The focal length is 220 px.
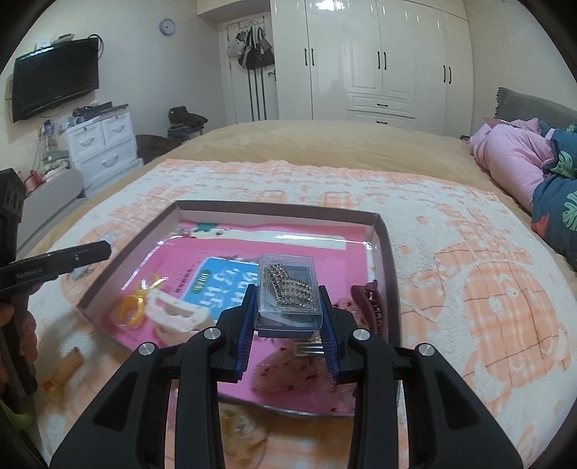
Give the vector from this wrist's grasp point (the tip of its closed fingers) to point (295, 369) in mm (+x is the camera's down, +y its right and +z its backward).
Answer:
(54, 5, -3)

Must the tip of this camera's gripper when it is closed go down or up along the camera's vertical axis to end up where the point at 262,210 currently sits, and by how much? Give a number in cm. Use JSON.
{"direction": "up", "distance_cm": 7.2}

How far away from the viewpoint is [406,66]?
1.583 metres

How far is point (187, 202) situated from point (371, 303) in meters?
0.290

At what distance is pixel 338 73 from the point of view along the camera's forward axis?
187.1cm

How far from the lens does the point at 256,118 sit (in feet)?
9.502

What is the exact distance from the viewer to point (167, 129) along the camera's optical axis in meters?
1.917

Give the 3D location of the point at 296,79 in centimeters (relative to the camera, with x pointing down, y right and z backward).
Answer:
(-175.6, 10.8, -202.0)

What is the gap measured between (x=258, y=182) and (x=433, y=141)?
3.571ft

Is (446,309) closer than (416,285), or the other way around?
(446,309)

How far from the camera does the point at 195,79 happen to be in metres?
2.085

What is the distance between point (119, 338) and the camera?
0.529ft

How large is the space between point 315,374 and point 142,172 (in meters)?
0.780

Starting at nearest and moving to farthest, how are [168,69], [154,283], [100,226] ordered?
1. [154,283]
2. [100,226]
3. [168,69]

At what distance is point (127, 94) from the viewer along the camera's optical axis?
4.153 feet

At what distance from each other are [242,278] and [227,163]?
17.24 inches

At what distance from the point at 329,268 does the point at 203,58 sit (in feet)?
10.534

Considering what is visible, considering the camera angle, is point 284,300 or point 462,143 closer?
point 284,300

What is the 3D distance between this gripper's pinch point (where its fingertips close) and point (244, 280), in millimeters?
108

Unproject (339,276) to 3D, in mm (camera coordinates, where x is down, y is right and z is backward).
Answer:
(41, 56, -228)

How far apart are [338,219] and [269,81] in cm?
307.6

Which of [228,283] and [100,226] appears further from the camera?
[100,226]

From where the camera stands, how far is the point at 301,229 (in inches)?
11.38

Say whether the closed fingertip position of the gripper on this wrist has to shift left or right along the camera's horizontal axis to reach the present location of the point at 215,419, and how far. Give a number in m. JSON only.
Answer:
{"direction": "left", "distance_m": 0.021}

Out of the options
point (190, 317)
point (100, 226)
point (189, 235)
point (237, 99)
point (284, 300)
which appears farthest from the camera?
point (237, 99)

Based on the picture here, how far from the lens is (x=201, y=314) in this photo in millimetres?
165

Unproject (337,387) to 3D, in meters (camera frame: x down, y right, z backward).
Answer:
(0.099, 0.034, -0.120)
